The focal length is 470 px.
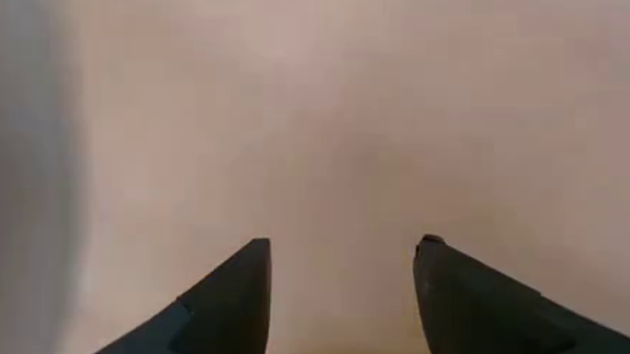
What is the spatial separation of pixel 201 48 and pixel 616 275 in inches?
5.34

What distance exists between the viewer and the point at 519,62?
0.126 m

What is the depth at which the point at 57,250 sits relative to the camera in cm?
15.1

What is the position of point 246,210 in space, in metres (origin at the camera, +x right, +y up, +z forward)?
(-0.021, -0.010, 0.141)

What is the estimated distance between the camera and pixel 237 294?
74 millimetres

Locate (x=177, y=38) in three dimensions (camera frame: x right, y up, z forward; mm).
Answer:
(-40, 40, 135)

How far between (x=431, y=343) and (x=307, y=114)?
69 millimetres

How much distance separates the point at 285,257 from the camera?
142mm

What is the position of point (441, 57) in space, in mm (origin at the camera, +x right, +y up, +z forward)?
(35, 33, 128)

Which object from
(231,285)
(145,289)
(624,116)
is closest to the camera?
(231,285)

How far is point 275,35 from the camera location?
5.19 inches

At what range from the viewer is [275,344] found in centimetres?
14.7

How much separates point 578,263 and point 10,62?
18.0 cm

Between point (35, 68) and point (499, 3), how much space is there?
137mm

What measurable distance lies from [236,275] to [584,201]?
0.335ft

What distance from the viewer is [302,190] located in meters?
0.138

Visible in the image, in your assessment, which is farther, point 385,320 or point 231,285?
point 385,320

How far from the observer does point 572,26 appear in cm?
12.4

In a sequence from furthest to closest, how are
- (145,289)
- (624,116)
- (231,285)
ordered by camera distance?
1. (145,289)
2. (624,116)
3. (231,285)

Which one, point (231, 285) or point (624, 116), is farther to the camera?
point (624, 116)

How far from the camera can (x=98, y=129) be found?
0.466 feet
